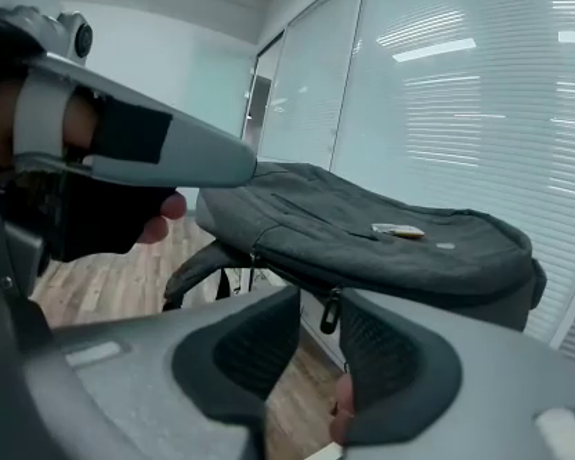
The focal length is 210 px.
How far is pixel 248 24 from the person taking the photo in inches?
83.59

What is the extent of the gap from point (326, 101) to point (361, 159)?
1.633 ft

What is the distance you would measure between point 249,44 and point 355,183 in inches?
113.49

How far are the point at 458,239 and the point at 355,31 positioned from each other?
1.301 meters

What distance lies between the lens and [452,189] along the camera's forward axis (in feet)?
1.809

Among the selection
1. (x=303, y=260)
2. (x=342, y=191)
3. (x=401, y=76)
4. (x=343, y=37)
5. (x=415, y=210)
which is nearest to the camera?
(x=303, y=260)

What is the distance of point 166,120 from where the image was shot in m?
0.064

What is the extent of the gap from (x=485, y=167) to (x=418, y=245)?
54.8 centimetres

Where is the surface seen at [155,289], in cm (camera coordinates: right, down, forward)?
(-97.8, 46.6, 148.4)

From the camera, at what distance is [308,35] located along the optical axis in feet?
4.048

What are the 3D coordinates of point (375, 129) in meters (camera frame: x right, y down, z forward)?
(0.392, -0.449, 0.807)

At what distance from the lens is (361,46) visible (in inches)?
31.51

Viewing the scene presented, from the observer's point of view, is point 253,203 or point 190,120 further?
point 253,203

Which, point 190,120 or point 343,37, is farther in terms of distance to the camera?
point 343,37

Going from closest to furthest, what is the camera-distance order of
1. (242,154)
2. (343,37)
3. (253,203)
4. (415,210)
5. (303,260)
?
(242,154), (303,260), (253,203), (415,210), (343,37)

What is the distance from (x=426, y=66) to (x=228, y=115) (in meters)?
2.634

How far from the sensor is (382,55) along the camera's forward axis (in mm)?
704

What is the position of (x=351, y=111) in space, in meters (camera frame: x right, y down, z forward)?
(0.321, -0.607, 0.918)

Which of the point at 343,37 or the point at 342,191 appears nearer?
the point at 342,191

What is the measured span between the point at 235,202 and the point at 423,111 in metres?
0.784

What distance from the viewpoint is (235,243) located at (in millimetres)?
205

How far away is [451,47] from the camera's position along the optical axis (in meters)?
0.429

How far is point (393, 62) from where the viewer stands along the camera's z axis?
26.05 inches
